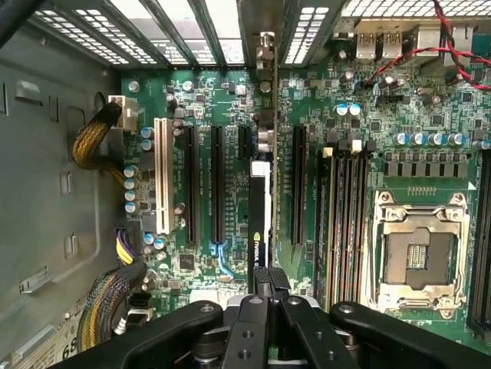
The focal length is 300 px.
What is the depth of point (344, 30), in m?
0.196
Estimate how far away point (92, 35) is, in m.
0.159
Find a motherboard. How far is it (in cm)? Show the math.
Location: (369, 192)
Endpoints: (126, 206), (482, 206)
Span in pixels = 482 − 126 = 356 px
Actual span ≈ 27.3 cm
Distance = focal length × actual span ÷ span in pixels = 300 × 27.3 ÷ 356 = 23.0 cm
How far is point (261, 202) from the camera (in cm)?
16.0
